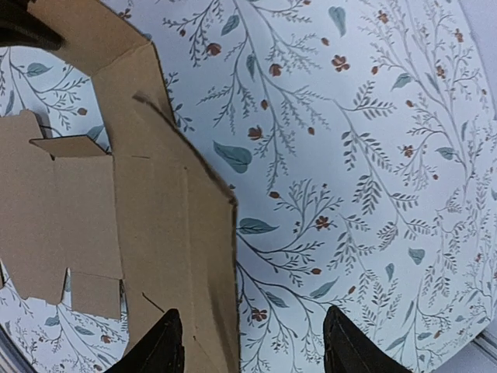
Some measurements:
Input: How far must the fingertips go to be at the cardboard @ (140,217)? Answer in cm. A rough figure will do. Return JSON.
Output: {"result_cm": 11}
